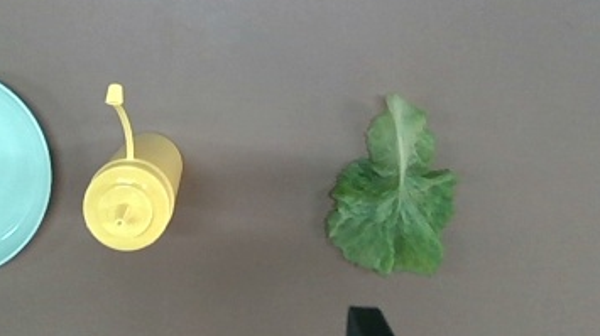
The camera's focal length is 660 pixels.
| the yellow squeeze bottle at 132,201 range from camera | 45 cm |
| sideways offset of the yellow squeeze bottle at 132,201 from fingertips | left: 4 cm |
